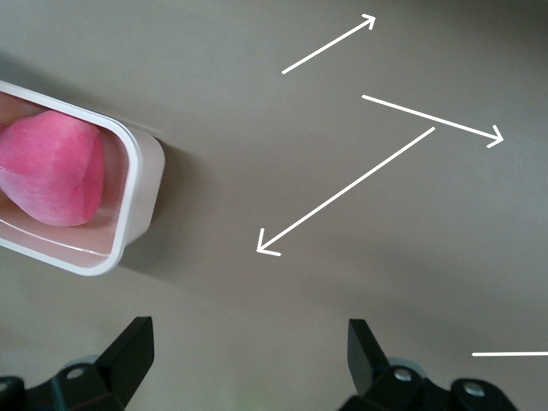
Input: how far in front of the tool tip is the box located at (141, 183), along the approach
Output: 13.1 inches
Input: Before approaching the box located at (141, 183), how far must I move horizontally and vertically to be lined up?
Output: Left 7.2 inches and up 2.2 inches
